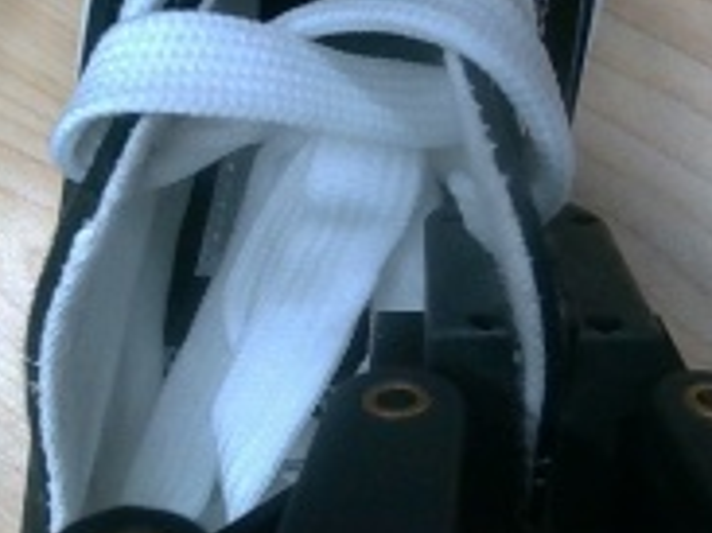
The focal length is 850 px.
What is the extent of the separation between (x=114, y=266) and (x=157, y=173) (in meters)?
0.01

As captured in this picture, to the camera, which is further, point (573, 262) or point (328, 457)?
point (573, 262)

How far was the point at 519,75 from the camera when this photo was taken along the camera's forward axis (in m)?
0.09

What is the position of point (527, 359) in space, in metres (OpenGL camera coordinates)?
(0.017, -0.009, -0.083)

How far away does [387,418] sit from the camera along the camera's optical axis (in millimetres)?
71

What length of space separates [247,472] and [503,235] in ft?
0.15

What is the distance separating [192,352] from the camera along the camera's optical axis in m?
0.12

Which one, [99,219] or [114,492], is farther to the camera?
[114,492]

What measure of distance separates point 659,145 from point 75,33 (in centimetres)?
11.5

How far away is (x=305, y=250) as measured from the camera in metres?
0.11

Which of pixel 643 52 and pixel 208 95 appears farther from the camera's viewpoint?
pixel 643 52

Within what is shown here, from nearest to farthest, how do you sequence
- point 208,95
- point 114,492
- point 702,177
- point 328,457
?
1. point 328,457
2. point 208,95
3. point 114,492
4. point 702,177

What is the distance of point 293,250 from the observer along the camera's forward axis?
0.11 m

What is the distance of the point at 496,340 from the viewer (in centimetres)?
8.0

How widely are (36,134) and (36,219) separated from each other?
17 mm

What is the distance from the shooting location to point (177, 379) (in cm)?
12.2

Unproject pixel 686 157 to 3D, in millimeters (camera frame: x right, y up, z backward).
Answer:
(63, 21, -157)

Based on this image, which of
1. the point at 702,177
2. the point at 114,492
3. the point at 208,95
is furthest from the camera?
the point at 702,177

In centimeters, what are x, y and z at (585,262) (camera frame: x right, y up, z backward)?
(2.6, 0.0, -9.2)

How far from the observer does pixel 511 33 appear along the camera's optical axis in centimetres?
9.4

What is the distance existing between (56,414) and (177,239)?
0.03 metres

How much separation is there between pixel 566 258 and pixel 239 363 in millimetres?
47

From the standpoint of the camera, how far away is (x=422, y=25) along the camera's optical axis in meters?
0.09
